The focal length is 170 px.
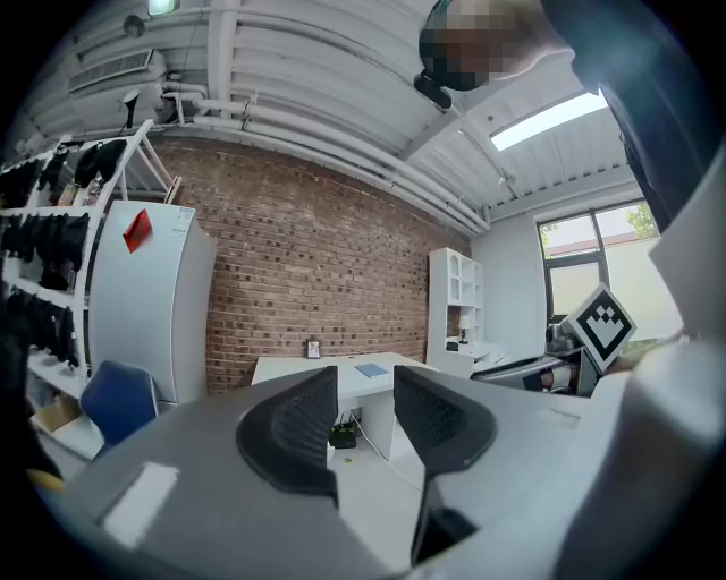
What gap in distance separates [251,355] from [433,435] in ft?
4.545

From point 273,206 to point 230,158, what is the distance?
0.630 metres

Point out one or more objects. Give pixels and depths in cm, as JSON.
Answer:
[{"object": "desk", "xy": [343, 366], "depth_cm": 114.6}]

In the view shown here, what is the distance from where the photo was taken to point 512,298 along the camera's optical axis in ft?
6.602

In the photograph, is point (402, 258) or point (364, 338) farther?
point (402, 258)

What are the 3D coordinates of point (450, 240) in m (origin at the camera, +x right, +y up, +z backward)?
(1.271, 0.676, -2.396)

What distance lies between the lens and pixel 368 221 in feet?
5.445

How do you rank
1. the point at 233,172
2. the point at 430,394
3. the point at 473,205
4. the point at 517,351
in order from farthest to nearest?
the point at 473,205
the point at 517,351
the point at 233,172
the point at 430,394

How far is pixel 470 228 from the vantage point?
2434 mm

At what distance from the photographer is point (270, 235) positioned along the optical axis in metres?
1.191

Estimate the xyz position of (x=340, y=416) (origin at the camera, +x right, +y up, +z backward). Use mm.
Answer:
(-224, -1143, -1269)

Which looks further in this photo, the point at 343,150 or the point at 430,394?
the point at 343,150

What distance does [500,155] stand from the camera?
133.9cm

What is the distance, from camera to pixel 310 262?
1.340 metres

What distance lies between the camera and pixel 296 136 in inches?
41.71

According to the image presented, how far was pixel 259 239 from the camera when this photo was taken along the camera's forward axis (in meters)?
1.146

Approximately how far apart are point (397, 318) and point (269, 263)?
1302 mm

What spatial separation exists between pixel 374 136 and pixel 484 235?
2.257 metres
